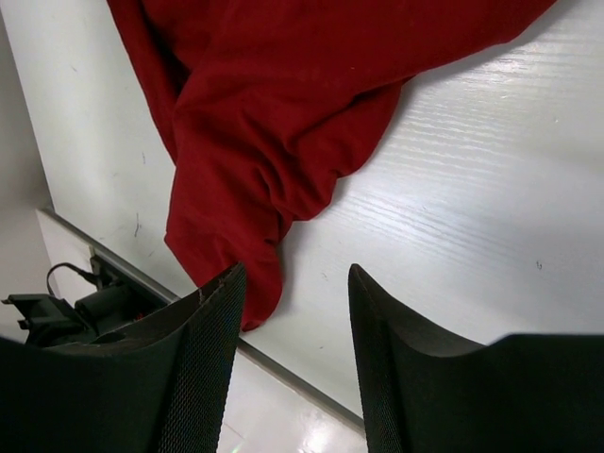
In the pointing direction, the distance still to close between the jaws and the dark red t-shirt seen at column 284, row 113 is 12.3 cm.
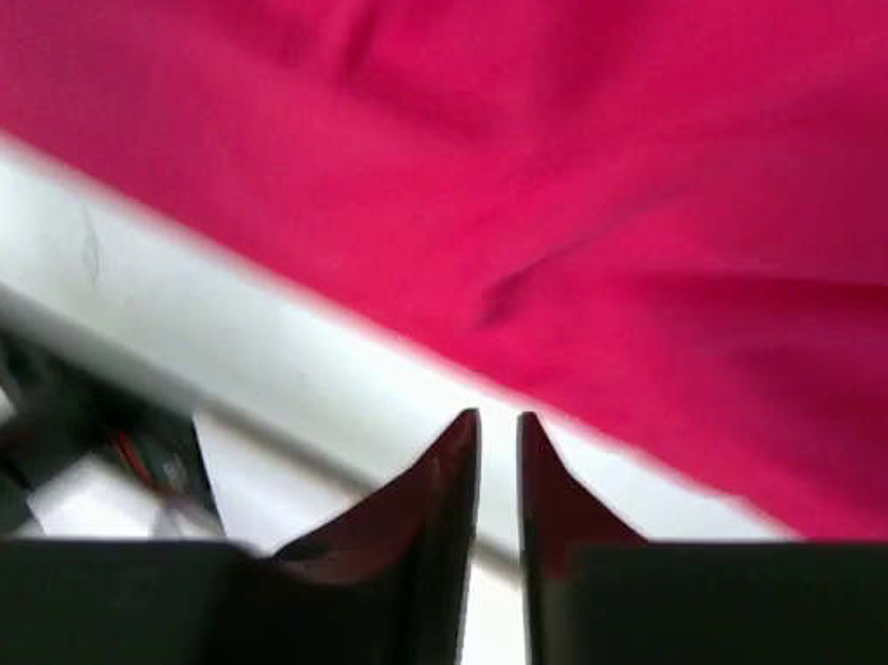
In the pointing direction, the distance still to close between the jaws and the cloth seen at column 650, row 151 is 7.9 cm.
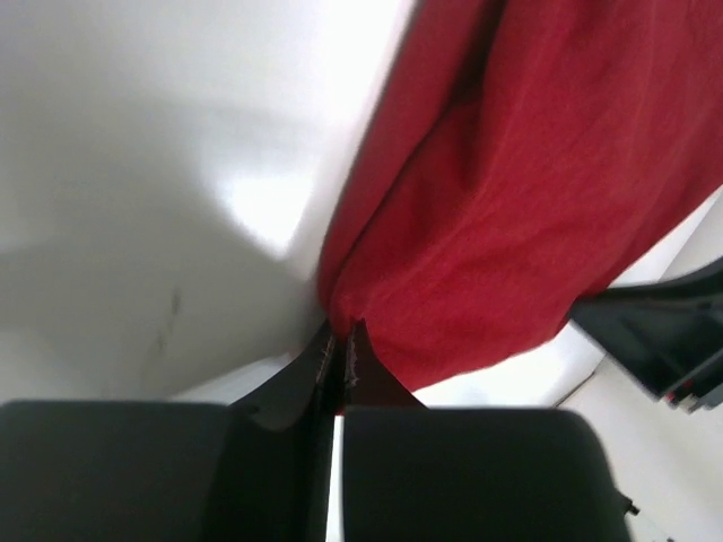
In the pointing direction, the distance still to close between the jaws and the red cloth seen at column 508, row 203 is 4.7 cm.
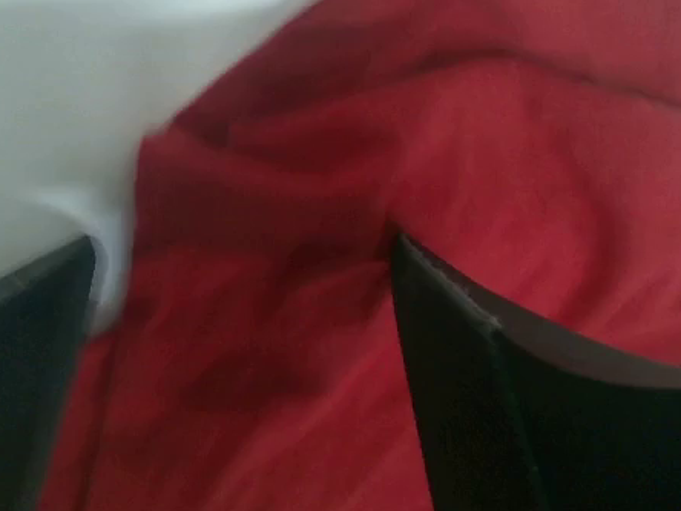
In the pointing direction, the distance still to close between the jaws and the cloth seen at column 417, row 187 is 1.5 cm.
